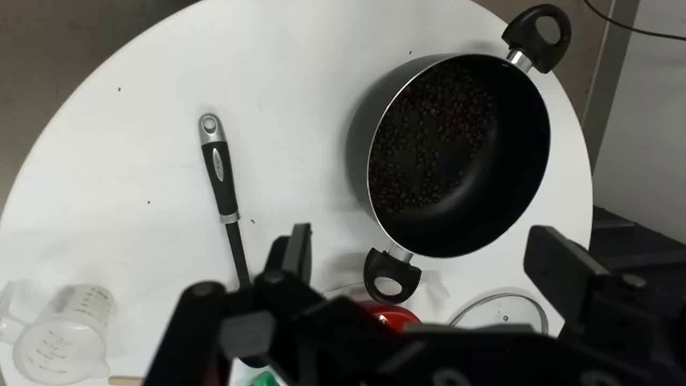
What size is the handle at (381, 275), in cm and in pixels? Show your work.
Physical size ~ 7.4 cm
Edges: (364, 267), (413, 292)
Apparent size = sqrt((413 - 364)**2 + (292 - 267)**2) = 55 px
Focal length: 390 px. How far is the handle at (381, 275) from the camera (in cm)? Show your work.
Depth = focal length * physical size / apparent size = 390 * 7.4 / 55 = 52.5 cm
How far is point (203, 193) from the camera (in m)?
0.47
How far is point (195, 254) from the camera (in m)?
0.49
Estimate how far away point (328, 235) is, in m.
0.54
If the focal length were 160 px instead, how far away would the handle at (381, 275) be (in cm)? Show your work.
Depth = focal length * physical size / apparent size = 160 * 7.4 / 55 = 21.5 cm
